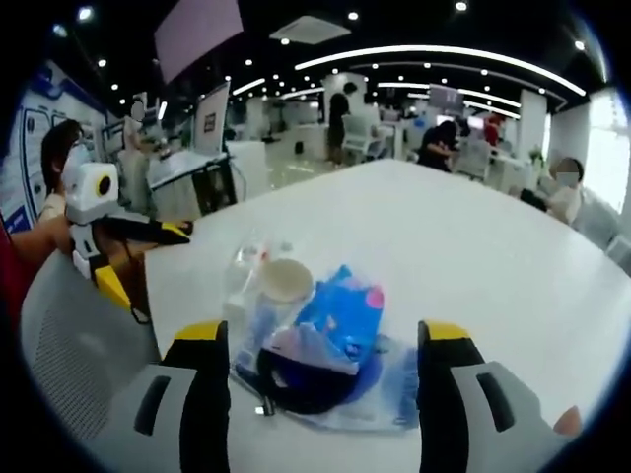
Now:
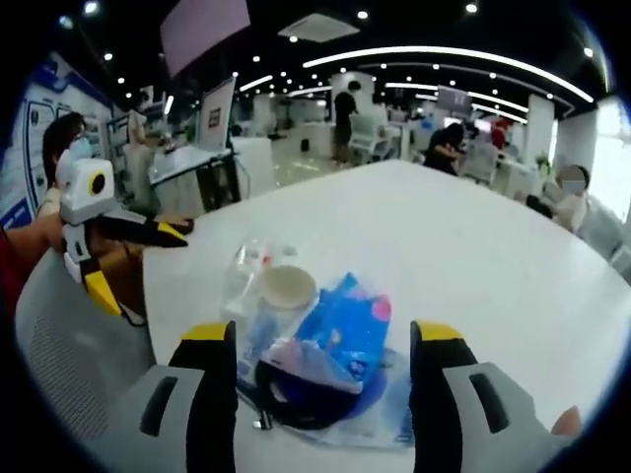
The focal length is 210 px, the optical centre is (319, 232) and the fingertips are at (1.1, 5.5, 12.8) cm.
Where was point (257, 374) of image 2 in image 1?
[259, 363]
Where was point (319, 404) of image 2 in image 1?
[318, 388]
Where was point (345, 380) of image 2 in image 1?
[342, 362]
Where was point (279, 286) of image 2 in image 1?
[278, 280]
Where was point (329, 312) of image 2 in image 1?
[325, 301]
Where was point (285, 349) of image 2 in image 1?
[285, 336]
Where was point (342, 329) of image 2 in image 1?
[338, 316]
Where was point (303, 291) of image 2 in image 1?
[300, 284]
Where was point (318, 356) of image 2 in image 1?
[316, 340]
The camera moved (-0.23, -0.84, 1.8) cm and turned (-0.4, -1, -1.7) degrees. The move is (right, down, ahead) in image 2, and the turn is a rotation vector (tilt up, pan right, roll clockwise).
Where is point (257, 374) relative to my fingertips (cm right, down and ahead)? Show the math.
Same point in image 1: (259, 363)
Lens distortion: too large to triangulate
Estimated depth ≈ 17.1 cm
Right of the camera ≈ -6.3 cm
Down from the camera ≈ 14.5 cm
Offset = (right, down, depth) - fingertips = (-6.3, 14.5, 17.1) - (1.1, 5.5, 12.8) = (-7.4, 9.0, 4.3) cm
Would closing now pinch that exact spot? no
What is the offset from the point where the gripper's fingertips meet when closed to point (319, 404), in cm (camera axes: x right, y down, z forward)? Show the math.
Same point in image 1: (318, 388)
Lens distortion: too large to triangulate
Estimated depth ≈ 14.3 cm
Right of the camera ≈ 0.0 cm
Down from the camera ≈ 15.6 cm
Offset = (right, down, depth) - fingertips = (0.0, 15.6, 14.3) - (1.1, 5.5, 12.8) = (-1.1, 10.1, 1.5) cm
Would closing now pinch that exact spot? no
